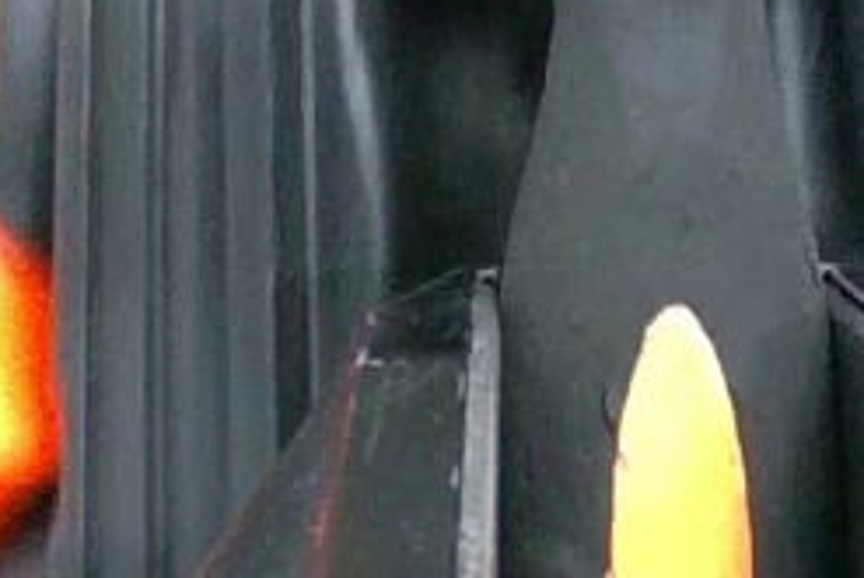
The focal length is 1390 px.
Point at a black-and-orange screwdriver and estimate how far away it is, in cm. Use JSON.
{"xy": [655, 558], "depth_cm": 7.7}
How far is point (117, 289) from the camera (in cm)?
10.7
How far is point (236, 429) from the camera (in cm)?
10.3
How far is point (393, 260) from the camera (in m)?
0.106
